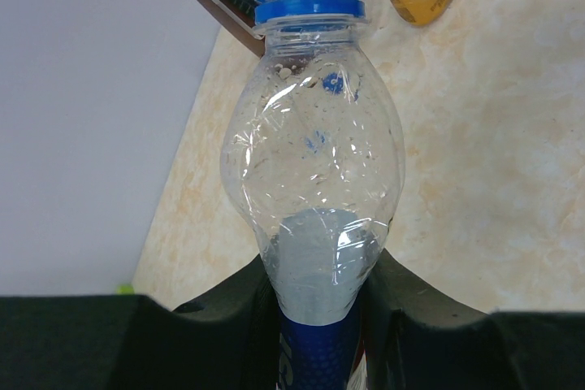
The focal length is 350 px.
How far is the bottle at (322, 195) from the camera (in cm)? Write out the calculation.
Real size ≈ 4.7 cm
Edge pixels: (228, 195), (399, 195)
Size in pixels = 399 - 228 = 171 px
Distance from the camera = focal length · real size / size in pixels = 350 · 4.7 / 171 = 9.6 cm
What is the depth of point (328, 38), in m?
0.09
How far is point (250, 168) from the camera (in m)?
0.09
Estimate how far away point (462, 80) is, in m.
0.34
